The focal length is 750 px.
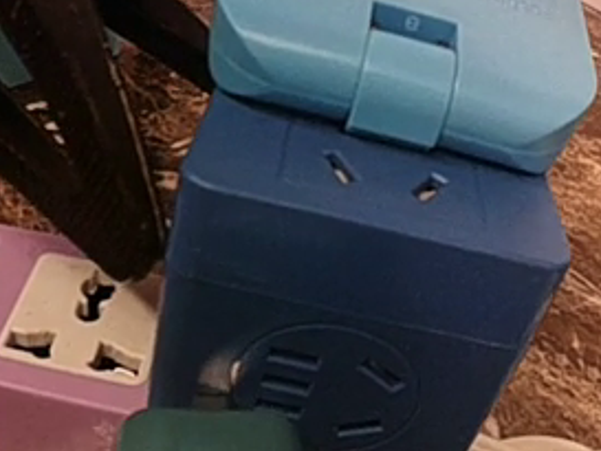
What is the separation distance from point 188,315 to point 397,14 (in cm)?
5.8

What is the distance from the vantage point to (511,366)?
0.116m

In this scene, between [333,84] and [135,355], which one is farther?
[135,355]

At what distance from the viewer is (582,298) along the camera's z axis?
0.245 metres

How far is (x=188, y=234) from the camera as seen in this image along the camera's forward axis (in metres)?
0.106

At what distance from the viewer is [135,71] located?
31.2cm

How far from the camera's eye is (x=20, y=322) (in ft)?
0.518

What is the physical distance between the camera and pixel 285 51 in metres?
0.110

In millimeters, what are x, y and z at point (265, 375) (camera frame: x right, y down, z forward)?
(-5, 24, 119)

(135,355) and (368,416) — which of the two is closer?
(368,416)

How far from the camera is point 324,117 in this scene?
117mm

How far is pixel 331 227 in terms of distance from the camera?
104 millimetres

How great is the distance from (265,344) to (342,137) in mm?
34

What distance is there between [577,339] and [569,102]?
13.7 centimetres

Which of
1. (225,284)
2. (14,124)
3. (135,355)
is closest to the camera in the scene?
(225,284)

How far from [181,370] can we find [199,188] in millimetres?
34

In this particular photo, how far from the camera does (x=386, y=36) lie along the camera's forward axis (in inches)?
4.45

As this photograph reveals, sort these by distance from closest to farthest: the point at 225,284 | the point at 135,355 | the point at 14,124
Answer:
the point at 225,284
the point at 14,124
the point at 135,355

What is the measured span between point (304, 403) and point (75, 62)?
2.57 inches

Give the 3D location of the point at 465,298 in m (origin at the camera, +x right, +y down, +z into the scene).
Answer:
(0.024, 0.010, 0.108)

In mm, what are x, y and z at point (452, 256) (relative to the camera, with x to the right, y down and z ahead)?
(21, 4, 104)

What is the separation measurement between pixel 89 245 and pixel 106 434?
0.167 feet
